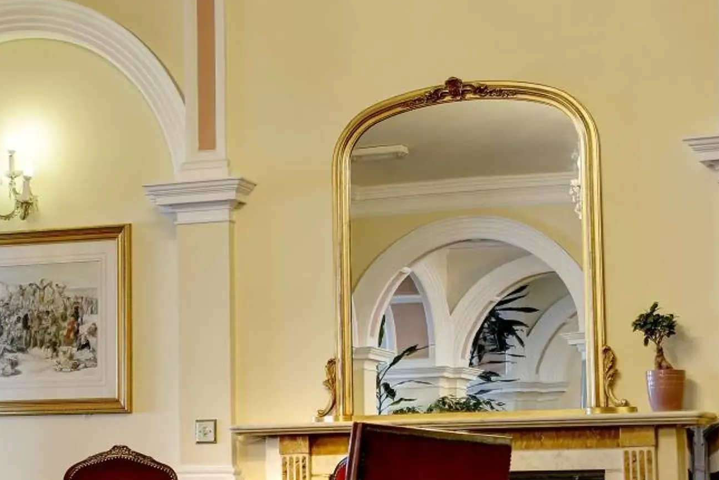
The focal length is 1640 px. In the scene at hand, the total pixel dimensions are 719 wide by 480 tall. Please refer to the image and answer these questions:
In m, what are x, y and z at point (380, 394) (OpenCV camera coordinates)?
(0.08, 0.61, 6.45)

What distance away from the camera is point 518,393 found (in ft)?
20.3

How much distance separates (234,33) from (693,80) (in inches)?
76.3

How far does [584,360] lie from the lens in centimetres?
616

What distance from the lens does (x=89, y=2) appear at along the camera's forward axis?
7221mm

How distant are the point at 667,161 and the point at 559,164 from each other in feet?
1.38

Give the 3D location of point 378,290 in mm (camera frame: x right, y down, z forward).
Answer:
(77, 200, 6509)

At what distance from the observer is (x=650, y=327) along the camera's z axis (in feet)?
19.7

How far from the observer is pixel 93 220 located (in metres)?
7.11

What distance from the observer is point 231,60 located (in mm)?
6871

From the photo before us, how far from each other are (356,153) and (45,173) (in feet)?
4.88

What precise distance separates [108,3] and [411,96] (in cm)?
152

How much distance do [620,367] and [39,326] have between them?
2.57 m

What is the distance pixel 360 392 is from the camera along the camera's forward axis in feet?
21.3

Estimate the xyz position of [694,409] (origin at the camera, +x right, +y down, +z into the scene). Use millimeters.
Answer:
(1224, 619, 5959)

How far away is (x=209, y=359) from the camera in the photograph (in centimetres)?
670

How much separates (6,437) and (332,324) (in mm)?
1611

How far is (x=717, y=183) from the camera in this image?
6.02m
